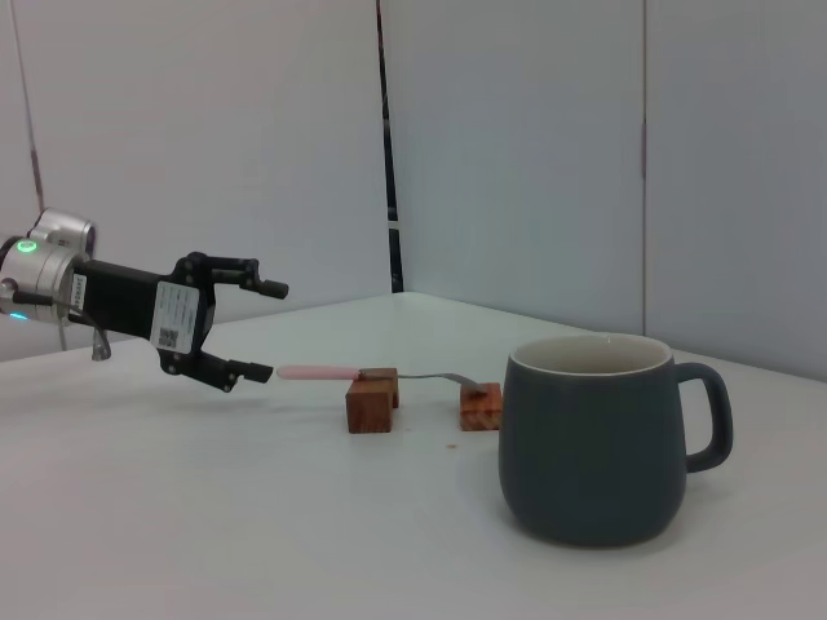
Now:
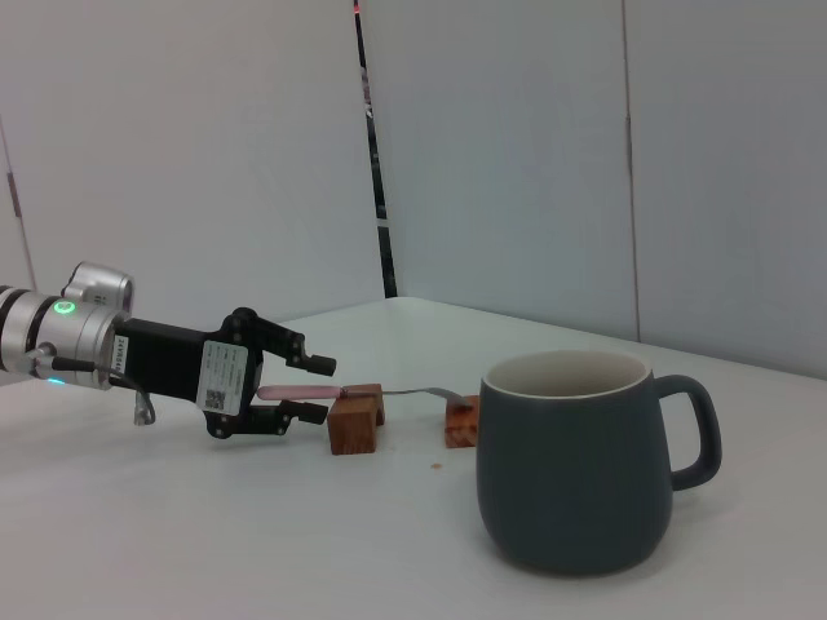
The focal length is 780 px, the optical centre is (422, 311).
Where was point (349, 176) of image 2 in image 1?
[363, 171]
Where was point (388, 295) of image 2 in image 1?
[395, 290]
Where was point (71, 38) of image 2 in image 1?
[100, 21]
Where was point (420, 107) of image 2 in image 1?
[437, 106]
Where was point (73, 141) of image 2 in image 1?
[96, 122]
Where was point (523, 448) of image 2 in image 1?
[549, 422]
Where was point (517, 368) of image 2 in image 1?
[541, 350]
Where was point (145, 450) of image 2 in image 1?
[164, 422]
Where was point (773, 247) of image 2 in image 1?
[781, 252]
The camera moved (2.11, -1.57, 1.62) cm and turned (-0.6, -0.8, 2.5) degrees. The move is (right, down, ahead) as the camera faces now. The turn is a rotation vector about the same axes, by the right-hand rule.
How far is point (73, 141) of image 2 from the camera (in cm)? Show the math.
Match in image 1: (96, 122)
Lens distortion: small
Corrected for the turn = (96, 122) rotated by (0.6, 0.8, -2.5) degrees = (100, 129)
Disparity in x = 100 - 73 = 27 px
Pixels from centre = 100 - 422 = -322 px
Depth = (focal length * move right - pixels from centre * move ahead) / disparity = (780 * 2.11 - (-322) * 1.62) / 27 = (1645.8 - (-521.64)) / 27 = 2167.44 / 27 = 80.3 cm
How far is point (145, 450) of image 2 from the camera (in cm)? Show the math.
Match in image 1: (164, 422)
Lens distortion: small
Corrected for the turn = (164, 422) rotated by (0.6, 0.8, -2.5) degrees = (181, 424)
Disparity in x = 181 - 145 = 36 px
Pixels from centre = 181 - 422 = -241 px
Depth = (focal length * move right - pixels from centre * move ahead) / disparity = (780 * 2.11 - (-241) * 1.62) / 36 = (1645.8 - (-390.42)) / 36 = 2036.22 / 36 = 56.6 cm
